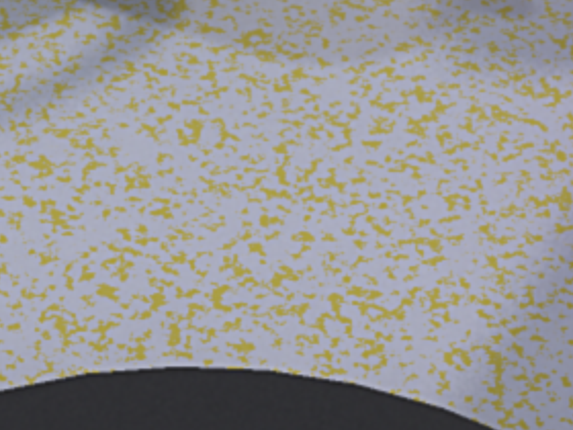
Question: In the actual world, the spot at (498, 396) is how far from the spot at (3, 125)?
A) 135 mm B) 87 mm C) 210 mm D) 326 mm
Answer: A

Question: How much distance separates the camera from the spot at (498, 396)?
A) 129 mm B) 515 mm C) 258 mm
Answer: B

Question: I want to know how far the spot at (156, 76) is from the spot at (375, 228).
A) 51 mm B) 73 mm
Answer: B

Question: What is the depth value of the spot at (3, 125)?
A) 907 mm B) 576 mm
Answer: B

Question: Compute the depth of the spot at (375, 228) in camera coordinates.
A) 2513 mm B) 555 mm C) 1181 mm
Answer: B

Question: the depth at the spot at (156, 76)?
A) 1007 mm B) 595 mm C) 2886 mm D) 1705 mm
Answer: B

